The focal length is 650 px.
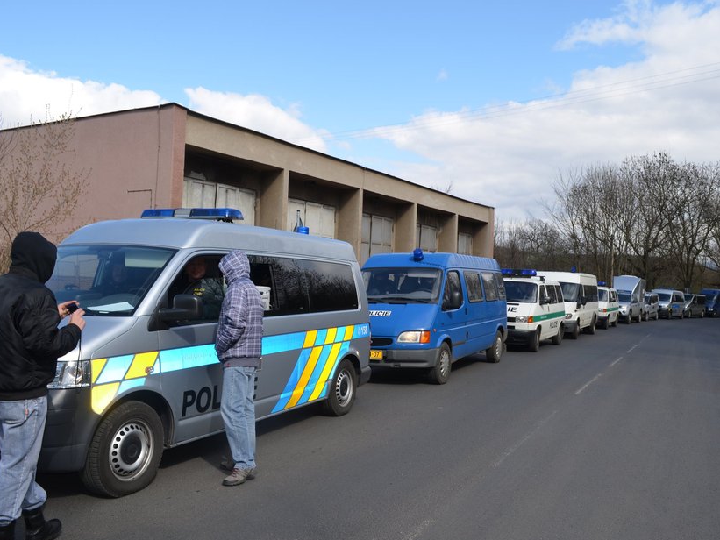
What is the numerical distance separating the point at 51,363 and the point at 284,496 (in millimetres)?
2287

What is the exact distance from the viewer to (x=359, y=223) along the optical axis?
24.7 meters

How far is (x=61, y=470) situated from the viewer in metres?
4.86

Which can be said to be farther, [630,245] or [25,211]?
[630,245]

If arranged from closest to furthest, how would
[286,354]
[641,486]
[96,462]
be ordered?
1. [96,462]
2. [641,486]
3. [286,354]

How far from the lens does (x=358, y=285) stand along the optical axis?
905cm

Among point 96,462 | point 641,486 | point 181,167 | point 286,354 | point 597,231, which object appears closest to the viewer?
point 96,462

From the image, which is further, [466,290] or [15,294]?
[466,290]

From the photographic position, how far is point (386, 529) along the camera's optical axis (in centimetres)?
479

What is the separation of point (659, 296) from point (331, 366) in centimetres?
4453

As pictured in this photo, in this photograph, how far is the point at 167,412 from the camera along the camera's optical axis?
5657 mm

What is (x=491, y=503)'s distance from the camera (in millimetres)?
5350

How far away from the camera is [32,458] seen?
405 cm

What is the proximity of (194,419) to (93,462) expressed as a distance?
1.04 metres

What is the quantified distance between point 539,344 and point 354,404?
12022mm

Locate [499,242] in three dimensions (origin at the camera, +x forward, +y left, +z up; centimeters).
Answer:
(6013, -1289, 255)

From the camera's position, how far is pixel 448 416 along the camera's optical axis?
8836mm

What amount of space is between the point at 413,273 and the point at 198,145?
8041 mm

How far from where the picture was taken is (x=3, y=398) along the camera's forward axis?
153 inches

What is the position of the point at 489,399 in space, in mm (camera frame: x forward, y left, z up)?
(10270, -2048, -2041)

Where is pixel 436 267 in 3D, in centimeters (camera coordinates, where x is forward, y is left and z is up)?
(1219, -143, 4)

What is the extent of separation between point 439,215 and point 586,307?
10163 mm

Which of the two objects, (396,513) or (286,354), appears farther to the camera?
(286,354)
